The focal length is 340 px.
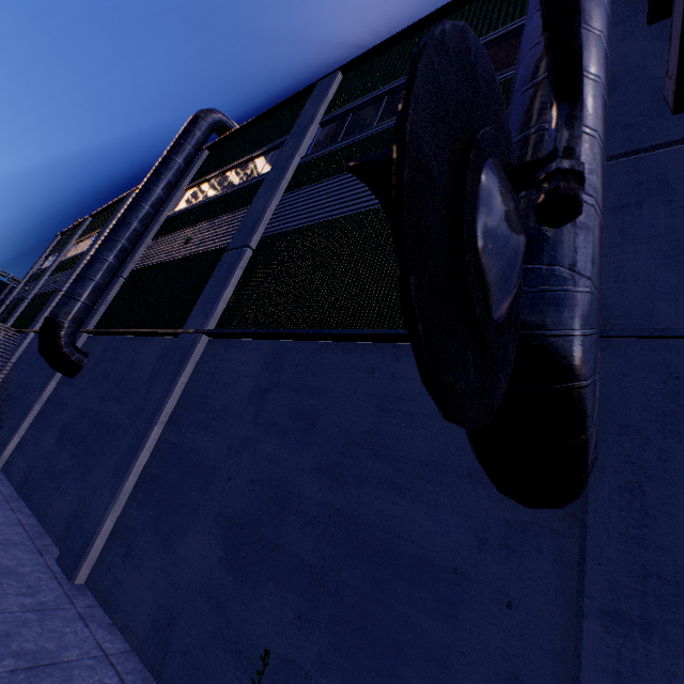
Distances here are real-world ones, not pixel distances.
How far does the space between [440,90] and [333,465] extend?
4.42m

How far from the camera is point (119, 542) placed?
6.02 m

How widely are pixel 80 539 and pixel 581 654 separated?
7.73 meters

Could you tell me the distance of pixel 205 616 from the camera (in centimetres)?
439

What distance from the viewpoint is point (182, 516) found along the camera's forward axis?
18.0 ft

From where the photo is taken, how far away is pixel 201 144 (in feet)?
47.6

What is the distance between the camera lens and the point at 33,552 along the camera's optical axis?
6.48 meters

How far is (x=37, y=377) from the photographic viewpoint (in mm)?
13516

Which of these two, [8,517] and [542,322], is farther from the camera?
[8,517]

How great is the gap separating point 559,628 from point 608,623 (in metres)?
0.41

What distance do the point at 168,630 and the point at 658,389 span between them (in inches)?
249

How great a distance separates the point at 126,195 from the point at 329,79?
16.9 m

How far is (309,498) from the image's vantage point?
14.5 feet

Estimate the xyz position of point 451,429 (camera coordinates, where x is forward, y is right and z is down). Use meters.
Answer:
(3.86, 1.24, 0.98)

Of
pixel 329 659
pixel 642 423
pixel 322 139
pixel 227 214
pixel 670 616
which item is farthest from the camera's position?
pixel 227 214

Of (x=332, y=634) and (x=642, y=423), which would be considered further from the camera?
(x=332, y=634)

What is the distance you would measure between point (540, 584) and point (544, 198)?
3413 mm

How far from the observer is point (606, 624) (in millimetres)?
2410

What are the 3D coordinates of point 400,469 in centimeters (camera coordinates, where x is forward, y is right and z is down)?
(395, 67, 148)

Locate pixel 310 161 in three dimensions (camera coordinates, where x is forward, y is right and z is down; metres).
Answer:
(9.48, -0.87, -4.99)

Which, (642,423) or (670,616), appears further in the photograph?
(642,423)

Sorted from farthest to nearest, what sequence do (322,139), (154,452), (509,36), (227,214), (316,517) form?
(227,214)
(322,139)
(509,36)
(154,452)
(316,517)

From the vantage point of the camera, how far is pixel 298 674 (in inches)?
137
